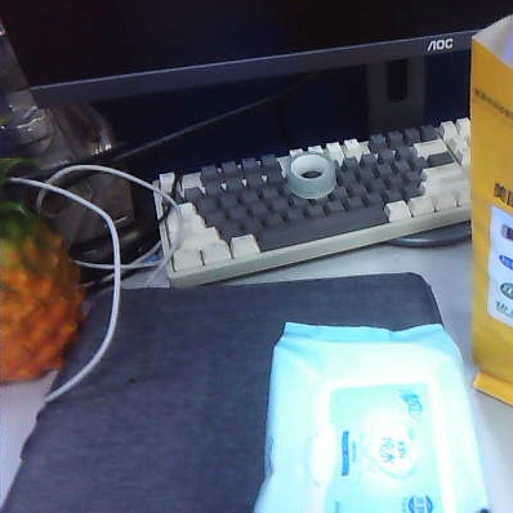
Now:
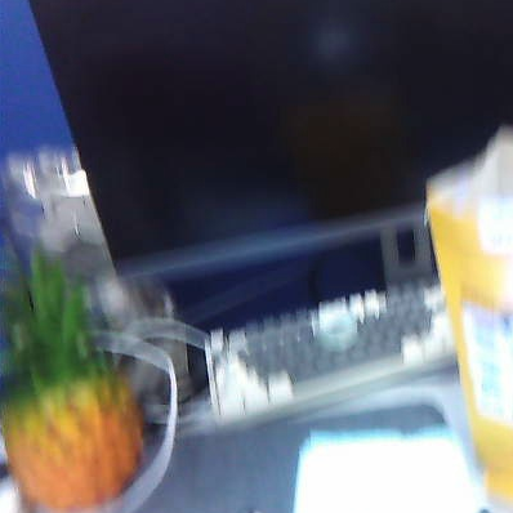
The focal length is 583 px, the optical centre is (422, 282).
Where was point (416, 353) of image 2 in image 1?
[404, 211]
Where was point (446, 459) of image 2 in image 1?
[444, 360]
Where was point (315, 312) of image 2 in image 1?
[284, 147]
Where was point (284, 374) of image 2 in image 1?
[248, 223]
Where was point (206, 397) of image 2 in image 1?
[156, 243]
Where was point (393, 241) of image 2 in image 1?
[383, 68]
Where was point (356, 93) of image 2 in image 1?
out of view
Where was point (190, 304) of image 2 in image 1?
[130, 131]
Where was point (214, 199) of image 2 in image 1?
out of view
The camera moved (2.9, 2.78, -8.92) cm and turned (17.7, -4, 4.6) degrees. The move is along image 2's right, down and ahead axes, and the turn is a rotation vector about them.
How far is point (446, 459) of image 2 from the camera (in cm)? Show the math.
Same point in image 1: (444, 360)
Lens distortion: small
With the camera's turn undone = (444, 360) rotated by (-17.7, 4, -4.6) degrees = (504, 555)
Shift in y = 555 − 459 = 96 px
Pixels from centre = 555 − 282 = 273 px
Depth = (focal length × move down − pixels from centre × move ahead) / shift = (583 × 2.78 − 273 × (-8.92)) / 96 = (1620.74 − (-2435.16)) / 96 = 4055.9 / 96 = 42.2 cm
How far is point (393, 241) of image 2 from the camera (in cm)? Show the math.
Same point in image 1: (383, 68)
Lens distortion: small
With the camera's turn undone = (383, 68) rotated by (-17.7, 4, -4.6) degrees = (416, 259)
Shift in x = 416 − 393 = 23 px
Pixels from centre = 416 − 422 = -6 px
Depth = (focal length × move right − pixels from centre × move ahead) / shift = (583 × 2.9 − (-6) × (-8.92)) / 23 = (1690.7 − 53.52) / 23 = 1637.18 / 23 = 71.2 cm
